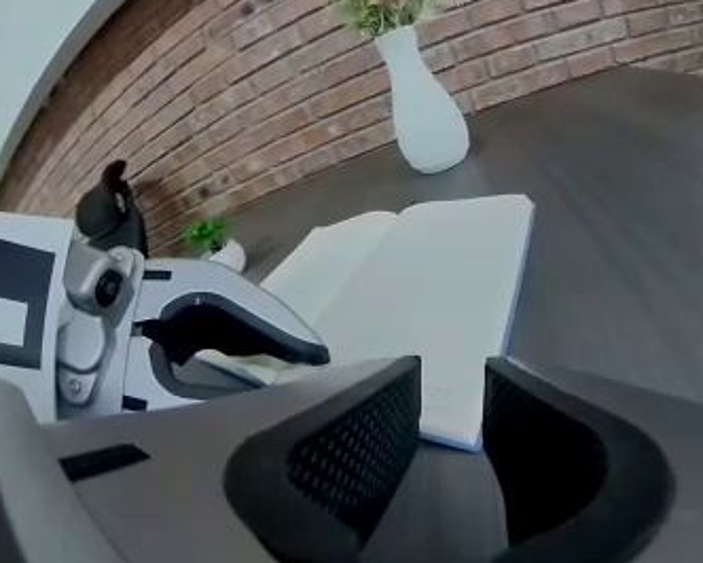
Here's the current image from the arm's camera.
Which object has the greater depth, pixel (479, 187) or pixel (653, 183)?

Pixel (479, 187)

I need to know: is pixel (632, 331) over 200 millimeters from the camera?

No

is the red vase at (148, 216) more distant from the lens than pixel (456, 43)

This image doesn't seem to have a red vase in it.

